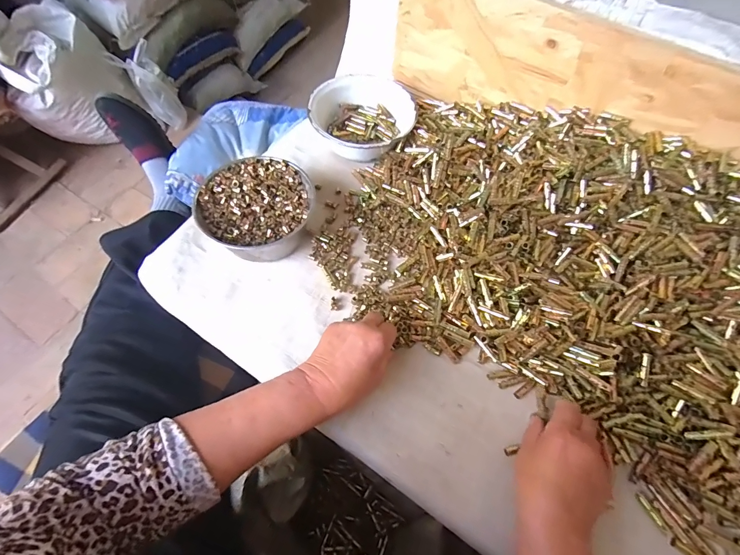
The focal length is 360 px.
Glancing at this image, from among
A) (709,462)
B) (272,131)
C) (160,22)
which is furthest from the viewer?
(160,22)

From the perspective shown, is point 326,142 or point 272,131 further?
point 272,131

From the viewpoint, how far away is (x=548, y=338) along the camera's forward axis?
42.9 centimetres

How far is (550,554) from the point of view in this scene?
30.9 cm

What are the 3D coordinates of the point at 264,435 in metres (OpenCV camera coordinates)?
(-0.096, 0.144, 0.326)

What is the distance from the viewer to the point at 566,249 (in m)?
0.518

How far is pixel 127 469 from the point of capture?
0.288 metres

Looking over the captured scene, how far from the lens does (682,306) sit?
444 millimetres

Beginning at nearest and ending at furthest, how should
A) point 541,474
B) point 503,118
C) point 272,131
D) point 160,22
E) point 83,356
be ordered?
point 541,474, point 83,356, point 503,118, point 272,131, point 160,22

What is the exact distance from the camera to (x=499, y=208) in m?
0.525

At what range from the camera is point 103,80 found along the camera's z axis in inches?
43.26

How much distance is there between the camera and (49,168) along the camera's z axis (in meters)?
1.130

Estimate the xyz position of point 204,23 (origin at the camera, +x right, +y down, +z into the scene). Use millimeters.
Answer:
(-608, -930, 1316)

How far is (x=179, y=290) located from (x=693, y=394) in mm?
640

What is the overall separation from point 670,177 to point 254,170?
1.892 feet

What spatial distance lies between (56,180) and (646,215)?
1518 mm

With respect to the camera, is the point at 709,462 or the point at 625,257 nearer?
the point at 709,462

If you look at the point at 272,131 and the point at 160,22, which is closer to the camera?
the point at 272,131

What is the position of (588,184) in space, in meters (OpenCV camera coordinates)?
(0.318, -0.135, 0.521)

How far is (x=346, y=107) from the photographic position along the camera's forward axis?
653 millimetres

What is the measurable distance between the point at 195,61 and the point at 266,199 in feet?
3.923

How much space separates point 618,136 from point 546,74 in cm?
13.9

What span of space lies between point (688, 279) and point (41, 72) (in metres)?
1.459
